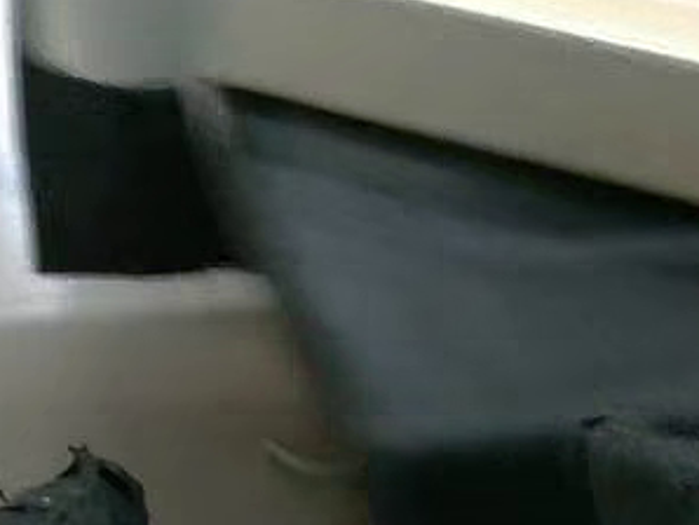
[request] Which of the spot at 641,523 and the spot at 249,104 is the camera farther from? Answer in a sentence.
[reply] My answer is the spot at 249,104.
[request] If I'm looking through this camera, how far away is the spot at 36,146? Tell me briefly.
[reply] 101.3 cm or so.
[request] How far is the spot at 604,481 from me, looking through this camera? Tell me briefly.
[reply] 9.7 cm from the camera.
[request] What is the Euclidean distance between the spot at 118,474 and the spot at 43,181? Tell me briefly.
[reply] Approximately 99.4 cm.
[request] Give the depth of the spot at 43,181 relative to the camera. Tell me briefly.
[reply] 103.6 cm, roughly.
[request] How far away from the viewer does the spot at 118,474 sit? Answer in a sentence.
[reply] The spot at 118,474 sits about 9.6 cm away.
[request] What's the straight distance from the spot at 641,523 over to the spot at 249,104? Tell me briefly.
[reply] About 24.4 cm.
